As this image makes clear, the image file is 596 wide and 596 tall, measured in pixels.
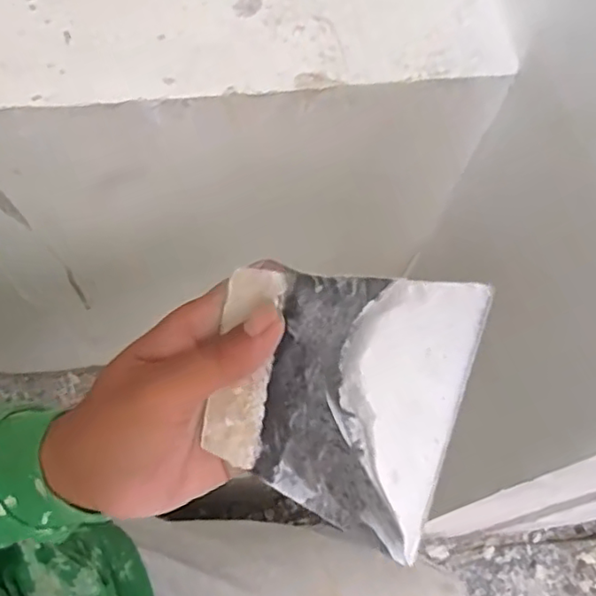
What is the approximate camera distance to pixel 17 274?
0.456m

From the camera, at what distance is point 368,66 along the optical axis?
0.338 metres

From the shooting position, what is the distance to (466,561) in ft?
2.550

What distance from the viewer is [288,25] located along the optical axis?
342 mm

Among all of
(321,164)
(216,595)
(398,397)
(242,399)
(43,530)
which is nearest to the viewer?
(398,397)

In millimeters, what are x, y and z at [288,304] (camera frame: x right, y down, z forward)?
(-4, 3, 246)

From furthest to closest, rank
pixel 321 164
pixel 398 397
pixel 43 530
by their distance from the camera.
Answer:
1. pixel 321 164
2. pixel 43 530
3. pixel 398 397

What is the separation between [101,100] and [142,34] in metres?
0.045

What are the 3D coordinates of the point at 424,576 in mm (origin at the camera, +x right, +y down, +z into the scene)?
(111, 245, 536)

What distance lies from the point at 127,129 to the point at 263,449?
0.621ft

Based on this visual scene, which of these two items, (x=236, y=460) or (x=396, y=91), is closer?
(x=236, y=460)

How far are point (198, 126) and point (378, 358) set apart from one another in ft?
0.593

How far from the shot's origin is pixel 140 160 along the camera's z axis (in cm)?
35.4

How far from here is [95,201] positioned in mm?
377

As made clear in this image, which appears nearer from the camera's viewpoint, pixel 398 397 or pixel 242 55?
pixel 398 397

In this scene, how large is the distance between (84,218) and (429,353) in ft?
0.842

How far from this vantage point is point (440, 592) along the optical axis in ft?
1.724

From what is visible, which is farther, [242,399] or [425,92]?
[425,92]

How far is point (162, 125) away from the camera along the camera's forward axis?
0.334 m

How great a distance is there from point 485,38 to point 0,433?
0.320m

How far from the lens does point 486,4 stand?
35.7cm

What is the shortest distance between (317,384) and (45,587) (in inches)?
13.25

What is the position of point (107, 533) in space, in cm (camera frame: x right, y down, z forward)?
(-16.3, 20.2, 50.4)
